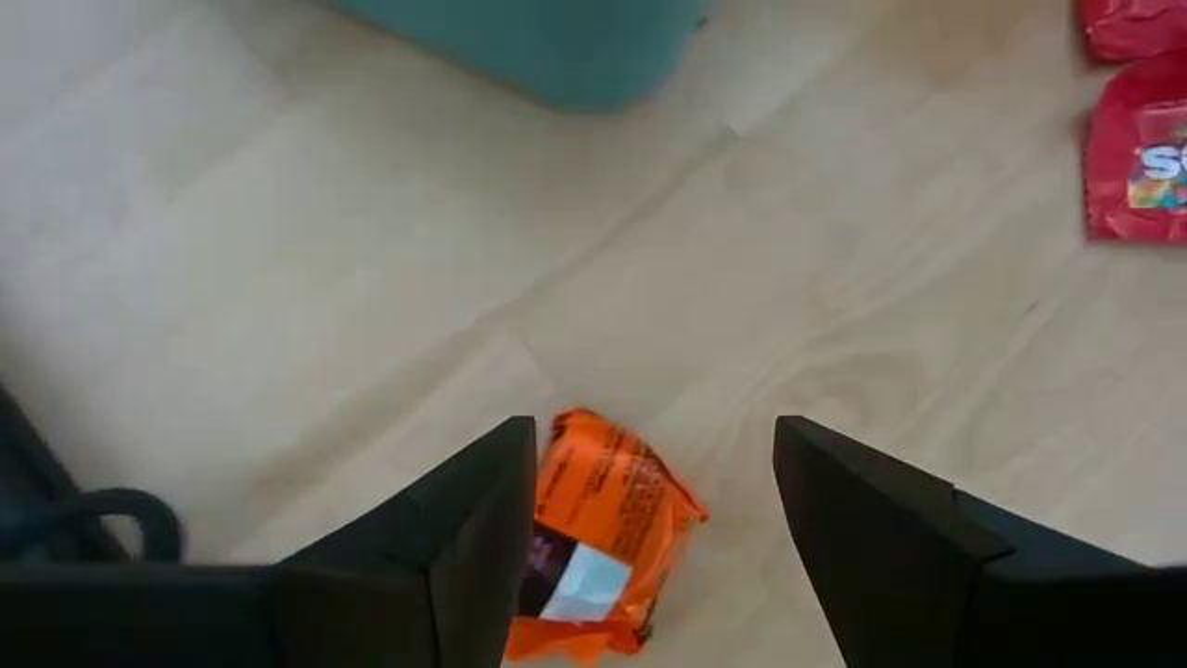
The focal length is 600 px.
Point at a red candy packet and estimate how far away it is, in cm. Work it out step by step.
Pixel: (1135, 164)
Edges: (1135, 64), (1135, 240)
Apparent size = 240 - 64 = 176 px
Physical size ≈ 5.5 cm
Distance = focal length * physical size / apparent size = 600 * 5.5 / 176 = 18.8 cm
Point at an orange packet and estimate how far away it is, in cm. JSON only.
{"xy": [620, 513], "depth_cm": 15.2}
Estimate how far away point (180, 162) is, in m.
0.18
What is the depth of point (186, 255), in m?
0.17
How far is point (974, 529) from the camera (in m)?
0.06
